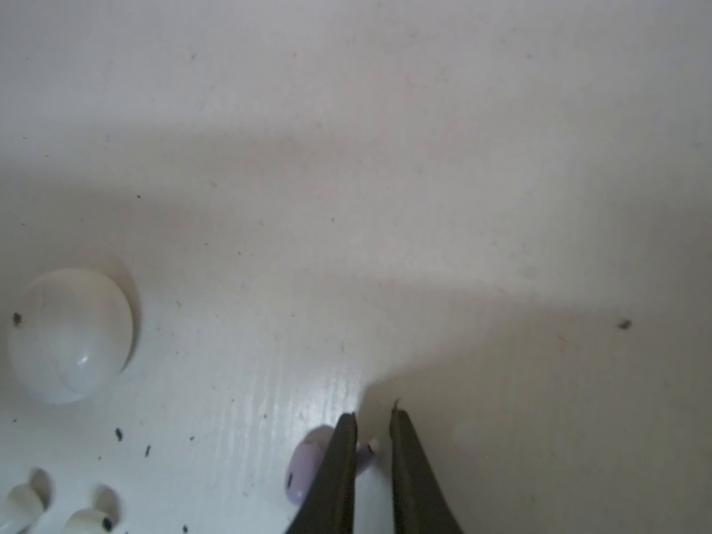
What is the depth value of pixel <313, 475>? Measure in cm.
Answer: 10.5 centimeters
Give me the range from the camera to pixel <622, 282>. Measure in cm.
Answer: 8.1 centimeters
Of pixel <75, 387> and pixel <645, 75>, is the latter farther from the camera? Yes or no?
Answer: no
